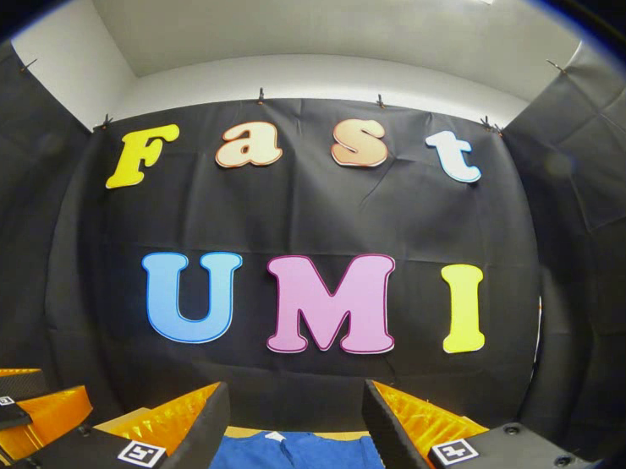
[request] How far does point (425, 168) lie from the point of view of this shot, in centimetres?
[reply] Along the camera's viewing axis, point (425, 168) is 94.3 centimetres out.
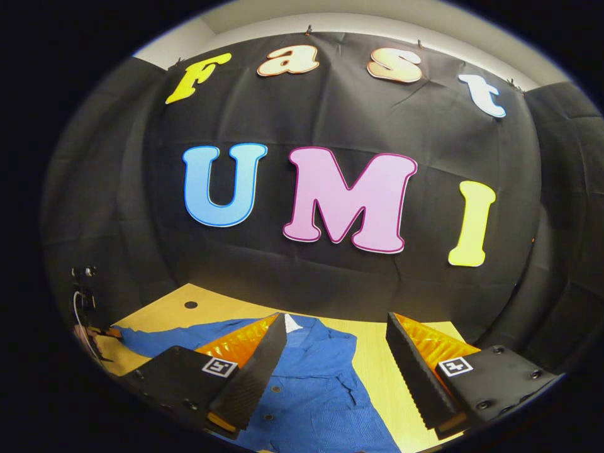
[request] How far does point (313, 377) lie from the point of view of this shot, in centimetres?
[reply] Along the camera's viewing axis, point (313, 377) is 35.6 centimetres out.
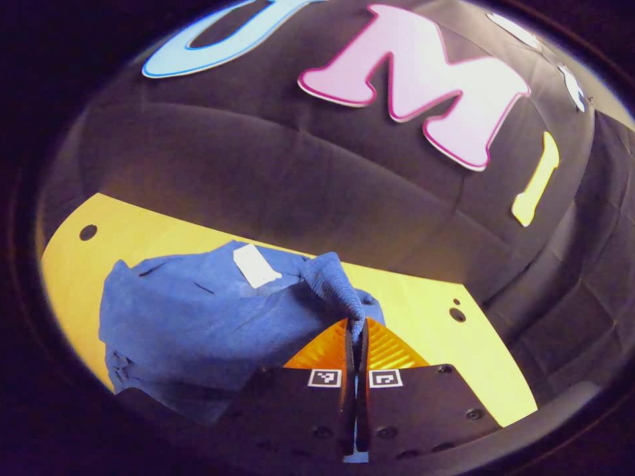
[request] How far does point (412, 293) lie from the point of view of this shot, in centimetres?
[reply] Along the camera's viewing axis, point (412, 293) is 44.1 centimetres out.
